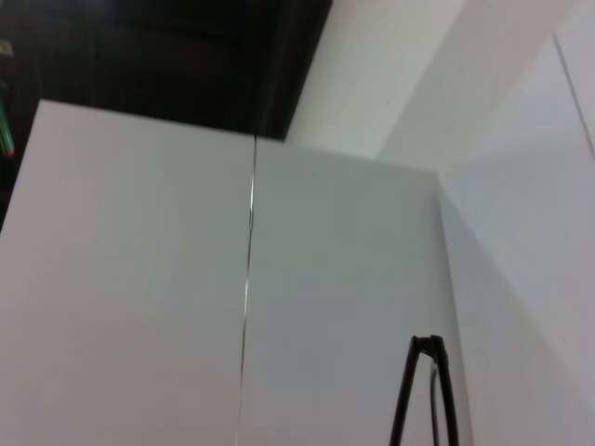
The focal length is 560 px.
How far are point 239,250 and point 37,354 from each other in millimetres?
296

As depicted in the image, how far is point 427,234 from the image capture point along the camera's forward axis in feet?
3.061

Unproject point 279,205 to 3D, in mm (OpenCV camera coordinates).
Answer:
(-39, -30, 896)

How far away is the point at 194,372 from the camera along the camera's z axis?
736mm

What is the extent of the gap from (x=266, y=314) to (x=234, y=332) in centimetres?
5.2

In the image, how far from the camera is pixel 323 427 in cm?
74.2

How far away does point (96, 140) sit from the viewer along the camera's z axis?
2.864ft

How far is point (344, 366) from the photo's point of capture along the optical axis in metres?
0.789

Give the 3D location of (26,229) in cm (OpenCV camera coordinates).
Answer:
(-38.3, 0.6, 78.4)

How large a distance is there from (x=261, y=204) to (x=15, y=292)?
14.27 inches

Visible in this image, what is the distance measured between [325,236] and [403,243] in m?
0.131

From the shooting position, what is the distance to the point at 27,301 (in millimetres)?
732

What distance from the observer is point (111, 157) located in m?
0.866

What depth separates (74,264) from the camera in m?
0.773

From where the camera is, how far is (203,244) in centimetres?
82.9

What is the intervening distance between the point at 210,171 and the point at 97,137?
0.179 meters

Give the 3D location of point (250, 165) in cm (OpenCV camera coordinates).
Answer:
(-8.7, -9.6, 91.9)

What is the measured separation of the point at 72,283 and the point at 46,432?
190 mm
